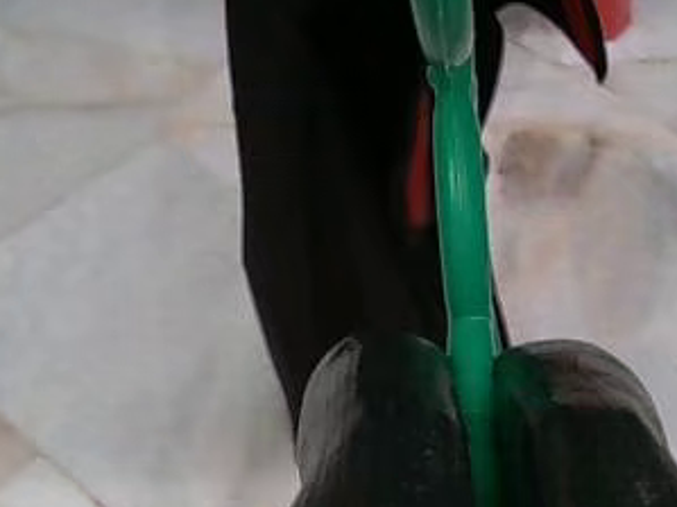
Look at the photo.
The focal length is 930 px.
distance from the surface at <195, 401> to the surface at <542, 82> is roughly 466 millimeters
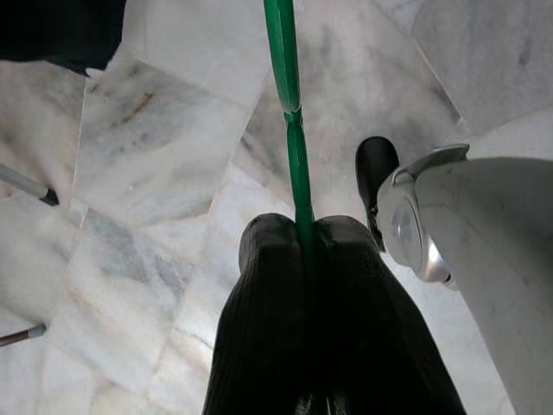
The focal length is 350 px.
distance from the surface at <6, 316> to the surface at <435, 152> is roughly 979 millimeters
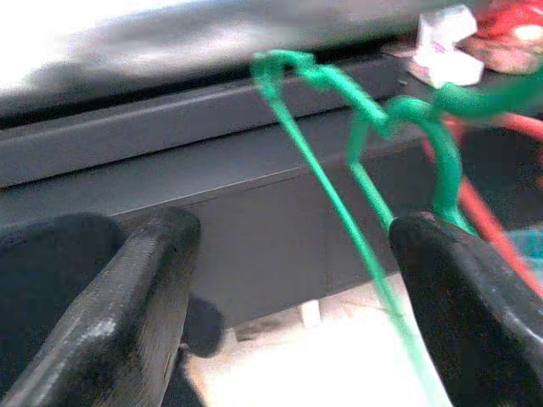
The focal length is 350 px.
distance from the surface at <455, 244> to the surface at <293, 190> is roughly 438 millimeters
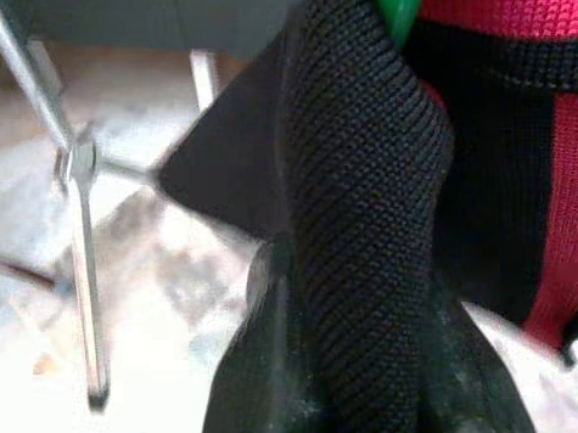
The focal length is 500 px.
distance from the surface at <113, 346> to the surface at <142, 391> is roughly 104 millimeters
